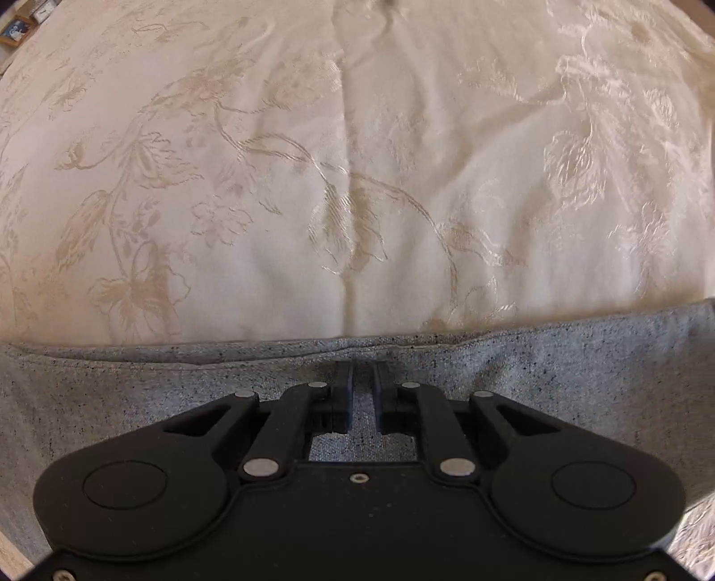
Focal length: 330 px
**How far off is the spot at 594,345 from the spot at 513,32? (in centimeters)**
Around 26.8 cm.

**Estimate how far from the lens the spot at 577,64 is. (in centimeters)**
About 19.7 cm from the camera.

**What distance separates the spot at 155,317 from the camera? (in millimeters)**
Estimated at 161 mm.

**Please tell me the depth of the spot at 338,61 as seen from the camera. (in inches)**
About 7.7 in from the camera.

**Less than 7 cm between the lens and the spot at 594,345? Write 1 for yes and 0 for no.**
0

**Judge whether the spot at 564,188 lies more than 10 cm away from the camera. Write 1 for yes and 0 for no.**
1

